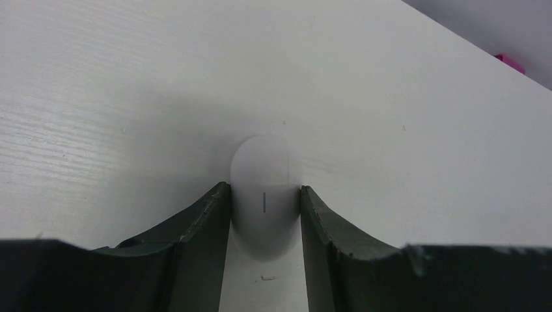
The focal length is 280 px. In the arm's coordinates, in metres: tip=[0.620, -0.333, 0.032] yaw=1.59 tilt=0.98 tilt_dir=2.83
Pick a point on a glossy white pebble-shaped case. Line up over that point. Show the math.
Glossy white pebble-shaped case: at (265, 185)
Spot straight below the gripper: (264, 191)
Gap right in the picture: about -0.004 m
Gap up in the picture: about 0.003 m
Picture right, in the arm's axes = (cos(yaw), sin(yaw)) = (cos(1.59), sin(1.59)) = (-0.019, 1.000)
Picture up, in the arm's axes = (-sin(yaw), cos(yaw)) = (-1.000, -0.019)
Move = gap right * picture right + gap up * picture up = -0.004 * (-0.019, 1.000) + 0.003 * (-1.000, -0.019) = (-0.003, -0.004) m
Goal = tip + move = (0.620, -0.333) + (-0.003, -0.004) = (0.617, -0.337) m
Distance to move = sqrt((-0.003)^2 + (-0.004)^2) = 0.005 m
Lined up already (within 0.02 m)? 0.005 < 0.02, so yes
